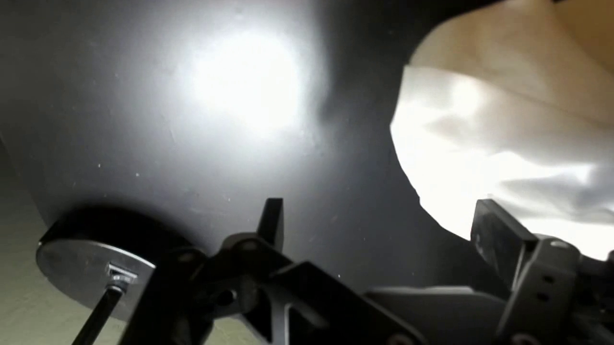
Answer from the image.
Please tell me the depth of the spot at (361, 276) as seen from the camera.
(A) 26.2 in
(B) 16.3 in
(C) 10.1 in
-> C
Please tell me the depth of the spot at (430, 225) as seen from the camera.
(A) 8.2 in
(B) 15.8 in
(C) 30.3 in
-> A
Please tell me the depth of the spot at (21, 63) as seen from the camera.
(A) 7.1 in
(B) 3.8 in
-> A
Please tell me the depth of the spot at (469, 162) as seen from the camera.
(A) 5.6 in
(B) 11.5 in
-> A
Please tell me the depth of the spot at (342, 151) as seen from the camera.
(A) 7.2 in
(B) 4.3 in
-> A
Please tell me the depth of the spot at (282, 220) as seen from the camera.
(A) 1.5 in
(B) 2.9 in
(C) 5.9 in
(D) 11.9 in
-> C
